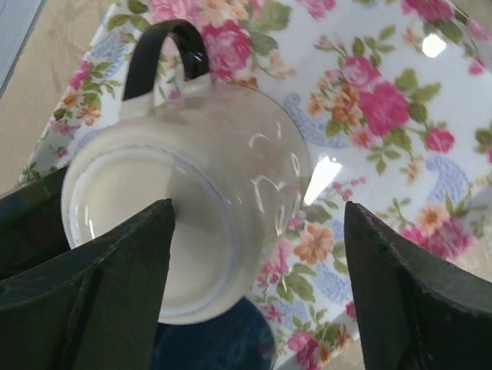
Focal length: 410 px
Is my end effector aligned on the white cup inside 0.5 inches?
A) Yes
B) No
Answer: B) No
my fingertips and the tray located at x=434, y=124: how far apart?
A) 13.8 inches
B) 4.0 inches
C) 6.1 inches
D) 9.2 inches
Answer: B) 4.0 inches
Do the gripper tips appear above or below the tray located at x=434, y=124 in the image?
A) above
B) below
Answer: B) below
